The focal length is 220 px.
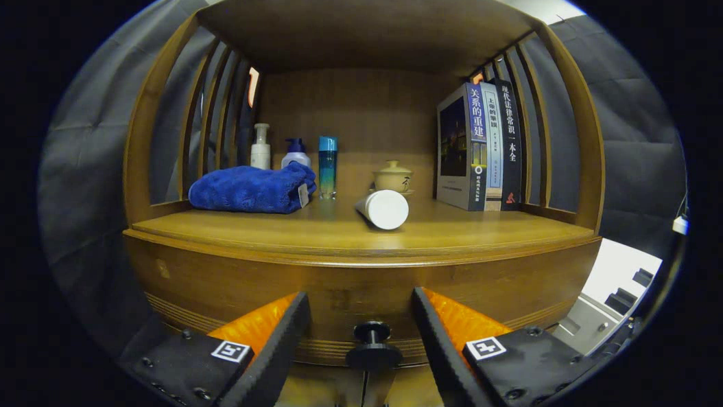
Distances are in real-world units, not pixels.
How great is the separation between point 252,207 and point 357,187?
285 millimetres

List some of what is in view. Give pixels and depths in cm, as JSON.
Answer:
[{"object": "folded blue towel", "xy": [252, 189], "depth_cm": 28.1}, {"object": "blue-capped bottle", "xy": [295, 152], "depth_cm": 46.5}, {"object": "small lidded cup", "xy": [392, 176], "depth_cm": 42.6}, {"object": "white cylinder", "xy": [383, 208], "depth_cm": 20.5}, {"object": "white pump bottle", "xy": [261, 147], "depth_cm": 47.0}, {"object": "tall teal bottle", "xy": [326, 165], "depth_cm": 47.3}]

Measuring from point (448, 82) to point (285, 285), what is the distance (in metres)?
0.62

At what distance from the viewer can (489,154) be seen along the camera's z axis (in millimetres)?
316

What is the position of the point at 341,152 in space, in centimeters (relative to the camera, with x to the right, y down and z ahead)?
(-4.7, -13.9, 51.4)

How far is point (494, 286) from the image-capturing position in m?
0.15

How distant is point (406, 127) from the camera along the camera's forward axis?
0.50 meters

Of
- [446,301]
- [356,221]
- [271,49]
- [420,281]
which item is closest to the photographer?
[446,301]

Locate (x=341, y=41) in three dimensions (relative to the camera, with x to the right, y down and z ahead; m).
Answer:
(-0.041, -0.392, 0.352)

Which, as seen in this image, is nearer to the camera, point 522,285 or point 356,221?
point 522,285

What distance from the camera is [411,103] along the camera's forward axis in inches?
19.50

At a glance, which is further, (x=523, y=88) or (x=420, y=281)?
(x=523, y=88)

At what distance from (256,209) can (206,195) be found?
92mm

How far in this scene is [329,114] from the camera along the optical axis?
0.50 meters

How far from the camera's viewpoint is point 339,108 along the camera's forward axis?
0.50 metres

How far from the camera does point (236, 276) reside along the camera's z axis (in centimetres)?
14.8

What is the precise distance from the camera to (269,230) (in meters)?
0.20

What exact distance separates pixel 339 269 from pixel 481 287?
0.11 meters
